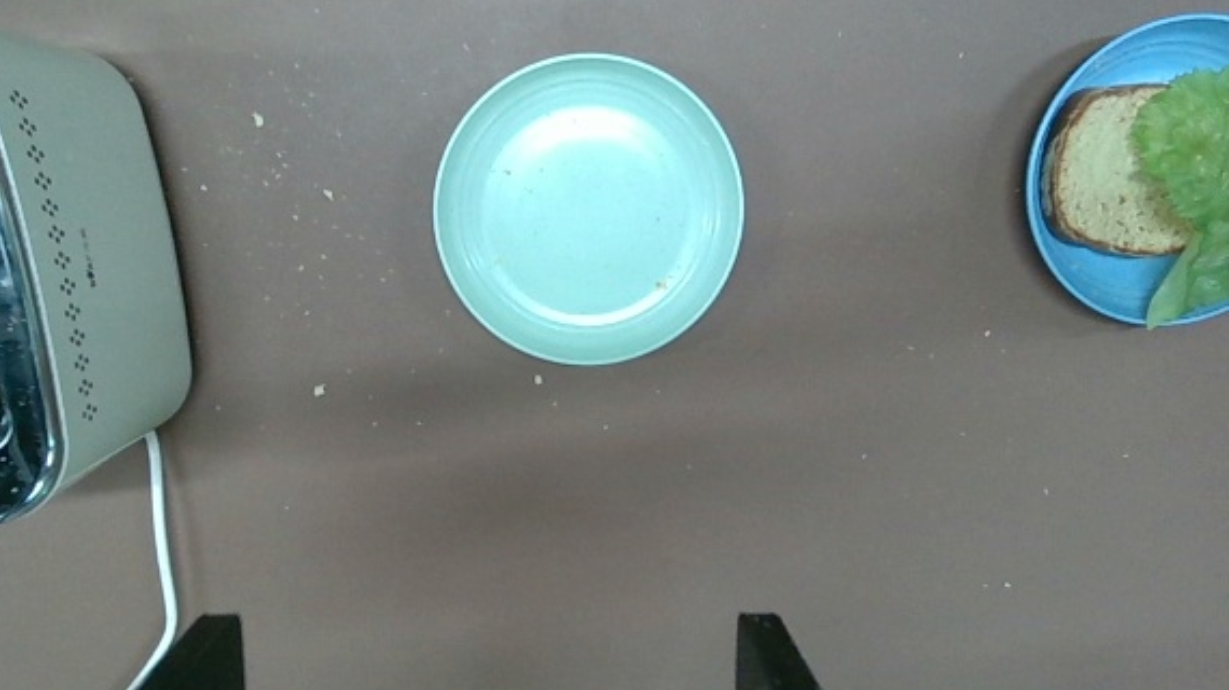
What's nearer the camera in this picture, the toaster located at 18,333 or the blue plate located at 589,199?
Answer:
the toaster
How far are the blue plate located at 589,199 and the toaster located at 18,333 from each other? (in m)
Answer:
0.331 m
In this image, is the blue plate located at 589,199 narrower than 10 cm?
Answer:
no
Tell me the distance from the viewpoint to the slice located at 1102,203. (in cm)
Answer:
53.7 cm
